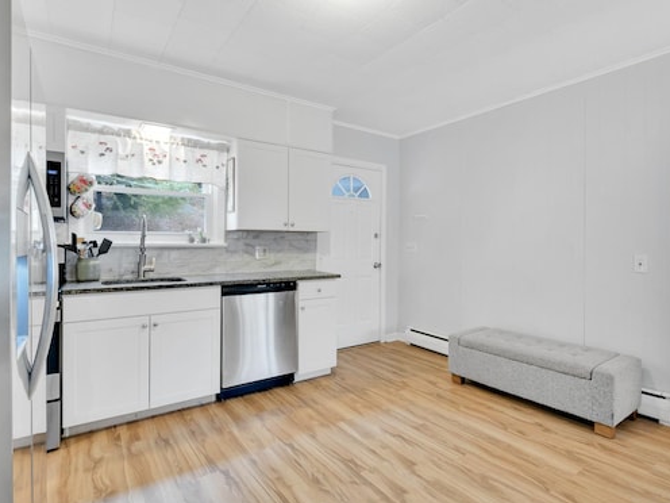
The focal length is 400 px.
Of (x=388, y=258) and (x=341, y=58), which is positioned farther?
(x=388, y=258)

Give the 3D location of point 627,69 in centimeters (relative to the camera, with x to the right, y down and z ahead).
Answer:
(210, -130, 270)

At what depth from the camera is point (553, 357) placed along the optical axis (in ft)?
8.89

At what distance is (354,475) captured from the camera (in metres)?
2.12

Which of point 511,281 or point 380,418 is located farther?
point 511,281

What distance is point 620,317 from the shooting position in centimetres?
276

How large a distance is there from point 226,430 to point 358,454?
0.89 m

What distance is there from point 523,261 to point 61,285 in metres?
3.46

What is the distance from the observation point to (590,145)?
294cm

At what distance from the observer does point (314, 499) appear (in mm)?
1946

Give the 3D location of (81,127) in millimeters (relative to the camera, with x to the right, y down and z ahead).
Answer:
(-1731, -856, 2952)

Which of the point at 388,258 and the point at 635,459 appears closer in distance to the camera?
the point at 635,459

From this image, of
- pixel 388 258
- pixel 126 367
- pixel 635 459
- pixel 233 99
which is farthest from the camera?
pixel 388 258

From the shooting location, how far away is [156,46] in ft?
9.25

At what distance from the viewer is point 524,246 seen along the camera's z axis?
3.45m

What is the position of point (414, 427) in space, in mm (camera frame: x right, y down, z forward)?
(525, 1151, 2625)

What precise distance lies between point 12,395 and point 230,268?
2.83 m

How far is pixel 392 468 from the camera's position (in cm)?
217

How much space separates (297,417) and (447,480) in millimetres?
1148

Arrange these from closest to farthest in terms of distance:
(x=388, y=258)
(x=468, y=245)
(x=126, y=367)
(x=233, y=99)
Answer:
(x=126, y=367) → (x=233, y=99) → (x=468, y=245) → (x=388, y=258)

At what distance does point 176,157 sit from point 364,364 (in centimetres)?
250

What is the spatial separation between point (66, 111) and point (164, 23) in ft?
2.98

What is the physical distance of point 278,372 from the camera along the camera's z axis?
3.32m
